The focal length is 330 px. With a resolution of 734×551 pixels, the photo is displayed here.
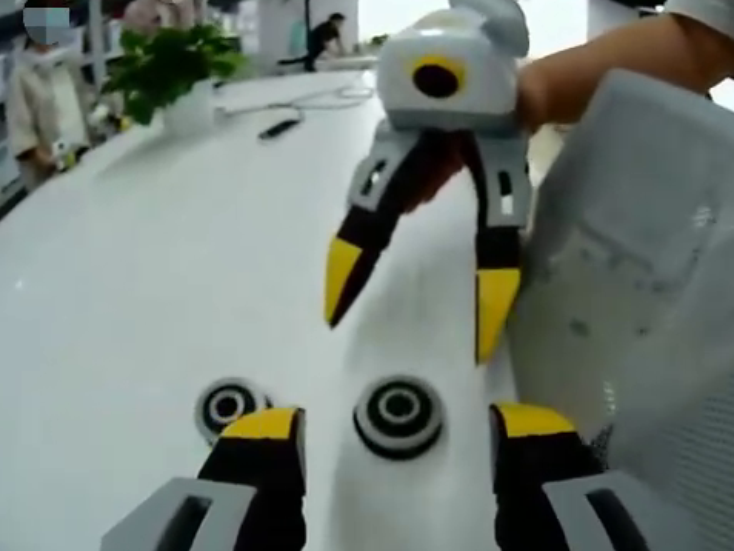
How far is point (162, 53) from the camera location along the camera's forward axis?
1.578ft

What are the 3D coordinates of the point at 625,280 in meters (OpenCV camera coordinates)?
(0.164, 0.006, 0.161)

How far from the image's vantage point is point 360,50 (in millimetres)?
3540

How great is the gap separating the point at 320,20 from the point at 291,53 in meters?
2.777

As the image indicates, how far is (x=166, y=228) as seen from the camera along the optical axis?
1.063 ft

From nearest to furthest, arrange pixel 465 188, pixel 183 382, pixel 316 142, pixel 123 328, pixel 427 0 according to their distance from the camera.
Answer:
pixel 183 382
pixel 123 328
pixel 465 188
pixel 316 142
pixel 427 0

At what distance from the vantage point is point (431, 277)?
249 millimetres

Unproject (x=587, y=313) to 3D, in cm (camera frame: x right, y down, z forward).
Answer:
(14.8, 2.8, 18.6)

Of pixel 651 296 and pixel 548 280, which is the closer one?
pixel 651 296

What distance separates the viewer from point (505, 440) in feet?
0.254

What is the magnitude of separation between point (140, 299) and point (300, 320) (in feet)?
0.509

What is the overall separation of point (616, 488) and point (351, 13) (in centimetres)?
500.4

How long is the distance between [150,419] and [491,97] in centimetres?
26.7

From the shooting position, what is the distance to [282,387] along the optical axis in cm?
18.1

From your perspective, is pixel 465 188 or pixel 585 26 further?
pixel 585 26

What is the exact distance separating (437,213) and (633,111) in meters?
0.211

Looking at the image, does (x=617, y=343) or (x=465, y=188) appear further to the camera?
(x=465, y=188)

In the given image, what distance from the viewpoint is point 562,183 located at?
21.3cm

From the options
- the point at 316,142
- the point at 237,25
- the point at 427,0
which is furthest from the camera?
the point at 427,0

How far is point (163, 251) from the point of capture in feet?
0.950

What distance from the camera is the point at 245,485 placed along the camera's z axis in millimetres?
67

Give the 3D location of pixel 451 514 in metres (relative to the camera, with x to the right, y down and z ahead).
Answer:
(0.037, 0.114, 0.121)

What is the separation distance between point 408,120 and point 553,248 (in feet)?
0.486
